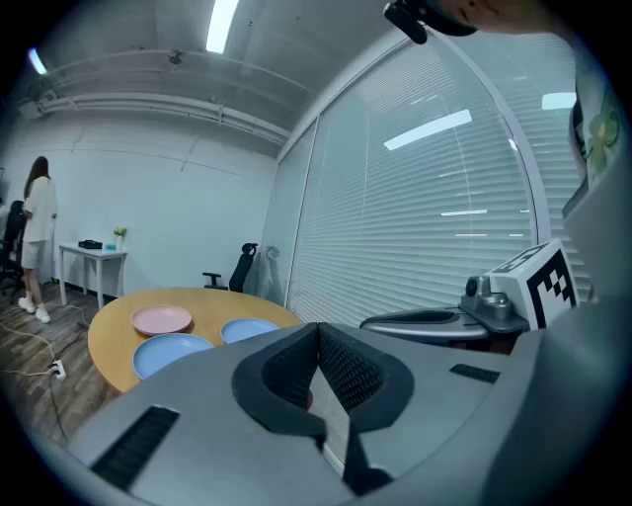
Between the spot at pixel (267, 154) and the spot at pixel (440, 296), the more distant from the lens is the spot at pixel (267, 154).
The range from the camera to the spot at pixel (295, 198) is 1.3m.
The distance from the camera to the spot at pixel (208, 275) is 1.8m.
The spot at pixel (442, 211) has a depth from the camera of 0.4m.
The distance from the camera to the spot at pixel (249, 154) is 2.2m.
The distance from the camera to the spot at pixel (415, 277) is 0.4m.
